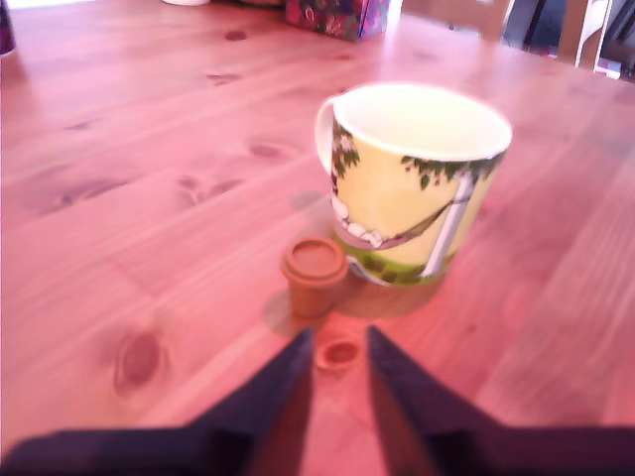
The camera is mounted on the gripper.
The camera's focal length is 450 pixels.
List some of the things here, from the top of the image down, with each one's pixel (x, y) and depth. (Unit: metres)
wooden chair: [584, 24], 0.674 m
yellow mug: [411, 167], 0.185 m
small terracotta pot: [314, 268], 0.197 m

